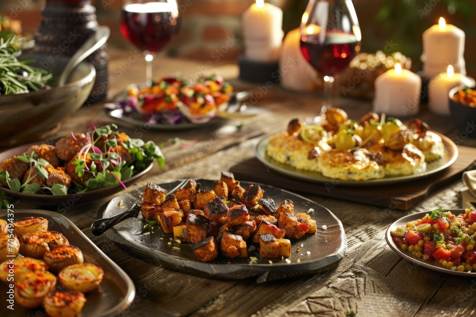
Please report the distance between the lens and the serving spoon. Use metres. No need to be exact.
around 1.4m
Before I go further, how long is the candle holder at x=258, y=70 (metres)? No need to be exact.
around 0.1m
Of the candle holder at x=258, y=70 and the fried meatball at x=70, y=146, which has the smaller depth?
the fried meatball
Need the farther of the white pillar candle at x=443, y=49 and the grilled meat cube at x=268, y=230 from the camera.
the white pillar candle
